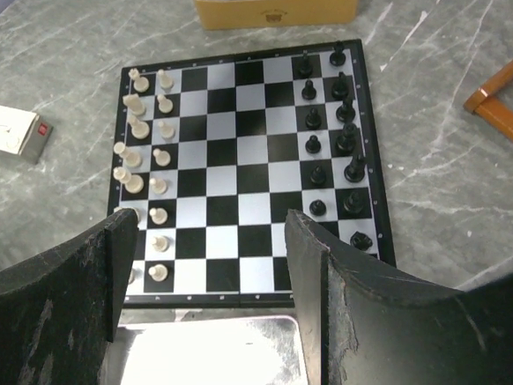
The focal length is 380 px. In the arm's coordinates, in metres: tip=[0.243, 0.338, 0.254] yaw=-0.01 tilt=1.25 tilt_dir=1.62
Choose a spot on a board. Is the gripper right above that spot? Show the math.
Board: pixel (234, 173)
Spot straight below the gripper: (263, 278)
Error right in the image ≈ -0.026 m
Error up in the image ≈ 0.105 m
Image right, in the arm's axes = (cos(yaw), sin(yaw)) = (cos(-0.01), sin(-0.01)) = (1.000, -0.010)
Image up, in the arm's axes = (-sin(yaw), cos(yaw)) = (0.010, 1.000)
Move = error right * image right + error up * image up = -0.026 * (1.000, -0.010) + 0.105 * (0.010, 1.000) = (-0.025, 0.105) m
Goal = tip + move = (0.243, 0.338) + (-0.025, 0.105) = (0.218, 0.443) m
Length of the move = sqrt((-0.025)^2 + 0.105^2) = 0.108 m
Lined up (within 0.02 m)? 0.108 >= 0.02, so no
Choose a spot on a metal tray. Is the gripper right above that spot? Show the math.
Metal tray: pixel (237, 351)
Spot straight below the gripper: (263, 278)
Error right in the image ≈ -0.027 m
Error up in the image ≈ -0.064 m
Image right, in the arm's axes = (cos(yaw), sin(yaw)) = (cos(-0.01), sin(-0.01)) = (1.000, -0.010)
Image up, in the arm's axes = (-sin(yaw), cos(yaw)) = (0.010, 1.000)
Move = error right * image right + error up * image up = -0.027 * (1.000, -0.010) + (-0.064) * (0.010, 1.000) = (-0.028, -0.064) m
Goal = tip + move = (0.243, 0.338) + (-0.028, -0.064) = (0.215, 0.274) m
Length of the move = sqrt((-0.028)^2 + (-0.064)^2) = 0.070 m
Lined up (within 0.02 m)? 0.070 >= 0.02, so no
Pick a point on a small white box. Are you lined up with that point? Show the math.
Small white box: pixel (3, 129)
Spot straight below the gripper: (263, 278)
Error right in the image ≈ -0.300 m
Error up in the image ≈ 0.174 m
Image right, in the arm's axes = (cos(yaw), sin(yaw)) = (cos(-0.01), sin(-0.01)) = (1.000, -0.010)
Image up, in the arm's axes = (-sin(yaw), cos(yaw)) = (0.010, 1.000)
Move = error right * image right + error up * image up = -0.300 * (1.000, -0.010) + 0.174 * (0.010, 1.000) = (-0.298, 0.177) m
Goal = tip + move = (0.243, 0.338) + (-0.298, 0.177) = (-0.055, 0.515) m
Length of the move = sqrt((-0.298)^2 + 0.177^2) = 0.347 m
Lined up (within 0.02 m)? 0.347 >= 0.02, so no
